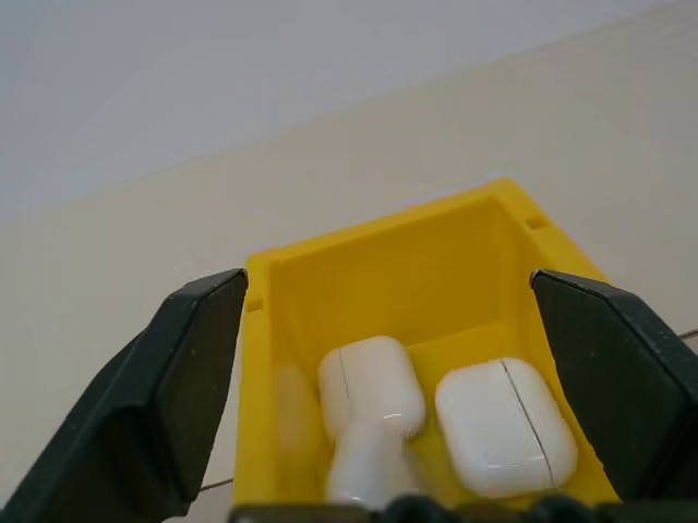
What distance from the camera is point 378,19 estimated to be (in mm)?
429

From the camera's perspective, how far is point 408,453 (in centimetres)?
16.3

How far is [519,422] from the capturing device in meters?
0.152

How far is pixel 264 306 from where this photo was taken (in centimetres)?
15.5

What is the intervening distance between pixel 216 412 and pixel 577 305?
0.071 metres

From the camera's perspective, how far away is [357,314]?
0.615ft

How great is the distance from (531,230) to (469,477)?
8.8 cm

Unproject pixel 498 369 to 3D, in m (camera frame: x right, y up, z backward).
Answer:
(0.059, -0.042, -0.169)

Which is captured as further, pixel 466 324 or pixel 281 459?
pixel 466 324

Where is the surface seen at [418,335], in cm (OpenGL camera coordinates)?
(3.1, -3.3, -19.6)

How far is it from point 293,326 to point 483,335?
3.37 inches

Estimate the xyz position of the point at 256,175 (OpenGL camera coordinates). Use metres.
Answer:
(-0.090, 0.086, -0.420)

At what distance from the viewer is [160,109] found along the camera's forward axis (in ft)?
1.458

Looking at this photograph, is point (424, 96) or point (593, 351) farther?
point (424, 96)

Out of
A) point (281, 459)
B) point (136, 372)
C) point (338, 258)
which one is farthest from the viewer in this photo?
point (338, 258)

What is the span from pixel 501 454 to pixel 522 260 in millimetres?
70

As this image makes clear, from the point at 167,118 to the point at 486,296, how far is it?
400 mm

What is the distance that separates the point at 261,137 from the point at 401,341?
352 mm

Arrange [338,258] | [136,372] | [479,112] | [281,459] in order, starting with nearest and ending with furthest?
[136,372] → [281,459] → [338,258] → [479,112]

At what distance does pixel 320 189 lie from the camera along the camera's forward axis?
36.6 cm

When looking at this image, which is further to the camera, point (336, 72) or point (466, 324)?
point (336, 72)

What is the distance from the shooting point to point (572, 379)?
0.277ft

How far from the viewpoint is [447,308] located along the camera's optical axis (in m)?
0.190
